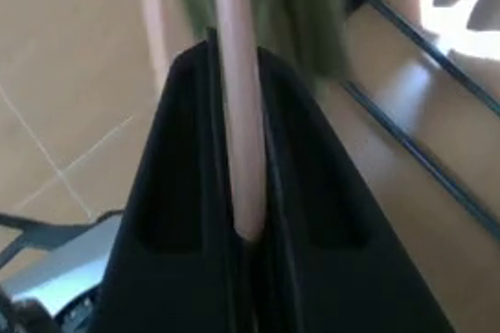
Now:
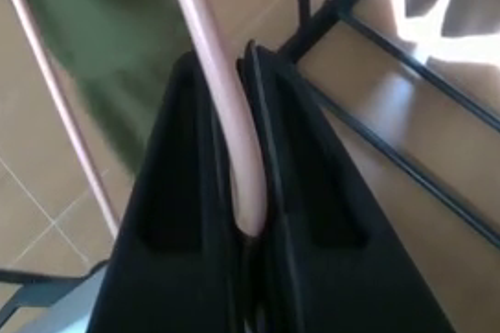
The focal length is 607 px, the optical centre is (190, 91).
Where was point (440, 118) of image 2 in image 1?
[456, 110]
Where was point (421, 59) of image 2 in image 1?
[443, 50]
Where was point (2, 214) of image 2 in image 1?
[10, 161]
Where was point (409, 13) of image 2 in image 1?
[436, 2]
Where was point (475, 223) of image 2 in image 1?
[479, 216]
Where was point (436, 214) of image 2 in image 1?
[442, 204]
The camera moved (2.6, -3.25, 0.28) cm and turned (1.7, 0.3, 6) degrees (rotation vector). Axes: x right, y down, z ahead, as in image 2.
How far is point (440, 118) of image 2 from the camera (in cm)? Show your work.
Same point in image 1: (456, 110)
Lens distortion: small
Corrected for the turn = (456, 110) rotated by (-1.7, -0.3, -6) degrees = (454, 100)
Parallax in y = 100 − 118 = -18 px
Pixels from centre = 100 − 91 = 9 px
Depth = (focal length × move down − pixels from centre × move ahead) ÷ parallax = (607 × (-3.25) − 9 × 0.28) ÷ (-18) = (-1972.75 − 2.52) ÷ (-18) = -1975.27 ÷ (-18) = 109.7 cm
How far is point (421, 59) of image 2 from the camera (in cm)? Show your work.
Same point in image 1: (443, 50)
Lens distortion: small
Corrected for the turn = (443, 50) rotated by (-1.7, -0.3, -6) degrees = (434, 42)
Parallax in y = 42 − 59 = -17 px
Pixels from centre = 42 − 91 = -49 px
Depth = (focal length × move down − pixels from centre × move ahead) ÷ parallax = (607 × (-3.25) − (-49) × 0.28) ÷ (-17) = (-1972.75 − (-13.72)) ÷ (-17) = -1959.03 ÷ (-17) = 115.2 cm
